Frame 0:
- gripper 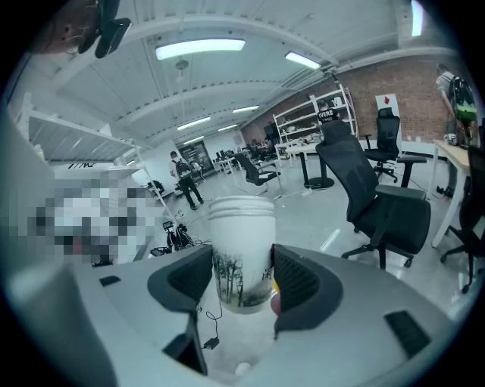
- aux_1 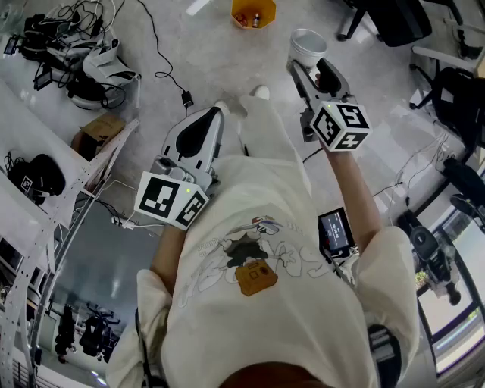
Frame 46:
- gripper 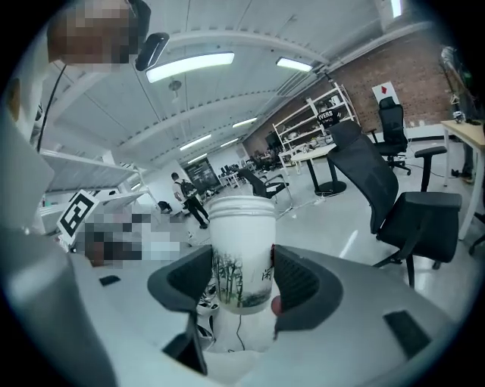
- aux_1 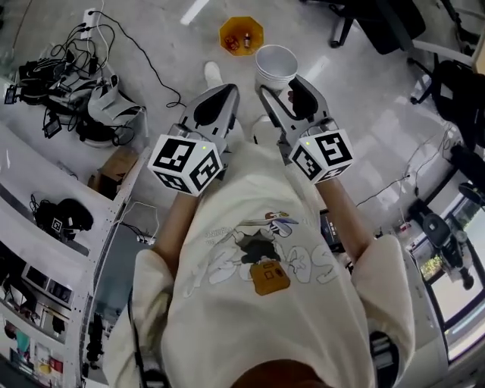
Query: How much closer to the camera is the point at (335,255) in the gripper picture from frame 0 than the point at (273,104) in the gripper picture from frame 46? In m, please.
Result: 3.55 m
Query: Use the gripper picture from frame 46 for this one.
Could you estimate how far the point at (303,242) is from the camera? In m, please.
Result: 1.14 m
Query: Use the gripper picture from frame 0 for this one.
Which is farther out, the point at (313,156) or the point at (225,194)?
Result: the point at (313,156)
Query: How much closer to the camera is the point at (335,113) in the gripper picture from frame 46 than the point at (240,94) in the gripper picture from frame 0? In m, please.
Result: 1.14 m
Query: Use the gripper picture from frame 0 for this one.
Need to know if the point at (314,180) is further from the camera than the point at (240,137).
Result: no
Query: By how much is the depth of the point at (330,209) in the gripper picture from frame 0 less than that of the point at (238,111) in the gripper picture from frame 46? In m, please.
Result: 2.52 m
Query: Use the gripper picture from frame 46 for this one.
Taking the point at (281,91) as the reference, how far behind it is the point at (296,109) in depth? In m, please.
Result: 0.66 m
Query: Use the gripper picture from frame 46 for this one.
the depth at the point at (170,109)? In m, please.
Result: 2.05 m
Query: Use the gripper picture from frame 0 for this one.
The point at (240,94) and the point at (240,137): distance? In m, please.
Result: 3.01 m
